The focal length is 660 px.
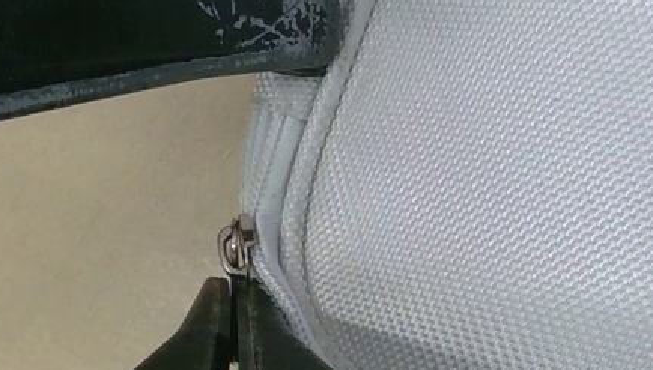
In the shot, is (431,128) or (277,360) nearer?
(277,360)

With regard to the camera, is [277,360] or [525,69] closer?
[277,360]

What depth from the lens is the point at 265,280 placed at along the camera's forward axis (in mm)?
132

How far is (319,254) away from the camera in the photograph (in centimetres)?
13.4

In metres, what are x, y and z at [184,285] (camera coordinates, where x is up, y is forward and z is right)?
(-0.036, 0.230, -0.052)

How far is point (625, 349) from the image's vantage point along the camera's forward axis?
12.0 centimetres

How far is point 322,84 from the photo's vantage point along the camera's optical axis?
0.437ft

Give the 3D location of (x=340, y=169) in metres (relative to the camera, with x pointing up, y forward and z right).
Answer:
(0.003, 0.134, 0.002)

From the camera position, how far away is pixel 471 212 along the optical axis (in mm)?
127

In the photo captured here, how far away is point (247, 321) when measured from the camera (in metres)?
0.111

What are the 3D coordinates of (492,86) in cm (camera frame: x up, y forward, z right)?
(1.8, 12.7, 3.0)

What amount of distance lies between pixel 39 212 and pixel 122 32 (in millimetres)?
165

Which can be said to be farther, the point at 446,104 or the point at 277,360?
the point at 446,104

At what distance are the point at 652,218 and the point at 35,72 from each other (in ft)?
0.349

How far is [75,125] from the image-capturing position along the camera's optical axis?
0.237 m

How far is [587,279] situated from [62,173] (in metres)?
0.190

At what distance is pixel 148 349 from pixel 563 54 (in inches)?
7.00

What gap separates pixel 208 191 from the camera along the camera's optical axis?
0.738ft

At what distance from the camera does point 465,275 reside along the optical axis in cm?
12.6

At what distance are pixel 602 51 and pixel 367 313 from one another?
63mm
